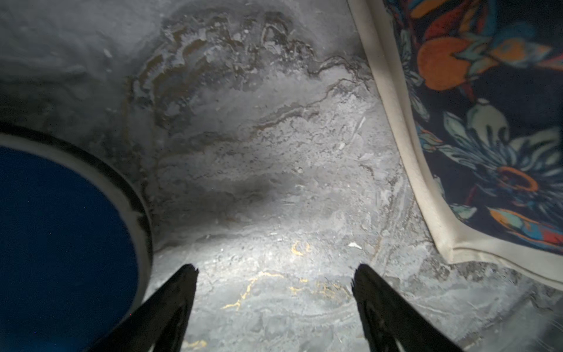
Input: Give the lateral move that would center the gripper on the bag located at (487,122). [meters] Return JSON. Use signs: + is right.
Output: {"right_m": 0.100}
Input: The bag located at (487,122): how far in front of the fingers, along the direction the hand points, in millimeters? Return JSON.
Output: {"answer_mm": 31}
